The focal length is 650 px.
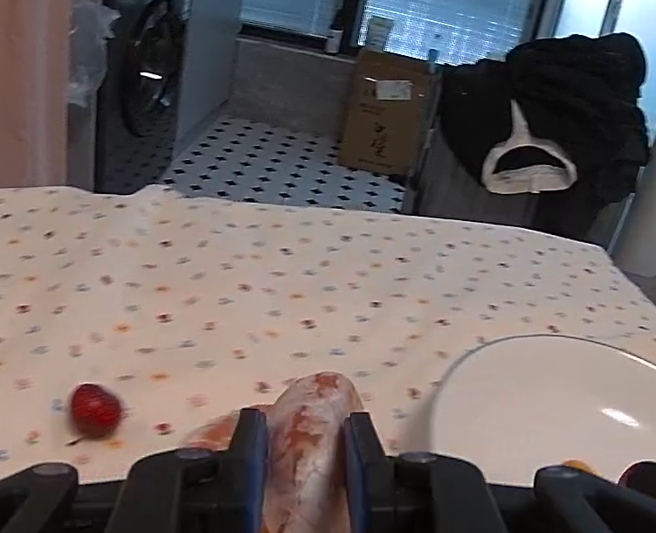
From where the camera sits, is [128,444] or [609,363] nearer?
[128,444]

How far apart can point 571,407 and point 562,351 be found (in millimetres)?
33

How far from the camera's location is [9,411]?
272 millimetres

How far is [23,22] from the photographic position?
1.008m

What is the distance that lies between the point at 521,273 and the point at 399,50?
240.1cm

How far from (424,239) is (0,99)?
90.2cm

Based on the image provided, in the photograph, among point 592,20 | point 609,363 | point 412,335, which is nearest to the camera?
point 609,363

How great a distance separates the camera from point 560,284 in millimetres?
498

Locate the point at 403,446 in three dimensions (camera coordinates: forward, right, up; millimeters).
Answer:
(315, 38, -90)

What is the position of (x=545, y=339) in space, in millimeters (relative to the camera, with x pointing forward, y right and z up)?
(353, 123, -41)

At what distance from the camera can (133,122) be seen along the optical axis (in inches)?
69.35

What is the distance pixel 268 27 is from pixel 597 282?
8.195 ft

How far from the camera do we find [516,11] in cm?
256.0

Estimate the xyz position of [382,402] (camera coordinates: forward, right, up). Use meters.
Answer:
(0.336, 0.029, -0.071)

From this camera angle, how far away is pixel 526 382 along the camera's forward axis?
33.8 centimetres

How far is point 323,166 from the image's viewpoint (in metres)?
2.512

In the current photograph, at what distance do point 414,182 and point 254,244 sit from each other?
957 mm

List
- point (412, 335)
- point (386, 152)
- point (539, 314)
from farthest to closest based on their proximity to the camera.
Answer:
point (386, 152), point (539, 314), point (412, 335)

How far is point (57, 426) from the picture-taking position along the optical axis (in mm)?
276

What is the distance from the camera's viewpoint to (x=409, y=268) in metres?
0.472

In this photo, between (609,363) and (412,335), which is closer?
(609,363)

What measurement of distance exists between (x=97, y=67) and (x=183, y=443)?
52.46 inches

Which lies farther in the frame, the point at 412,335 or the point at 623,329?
the point at 623,329
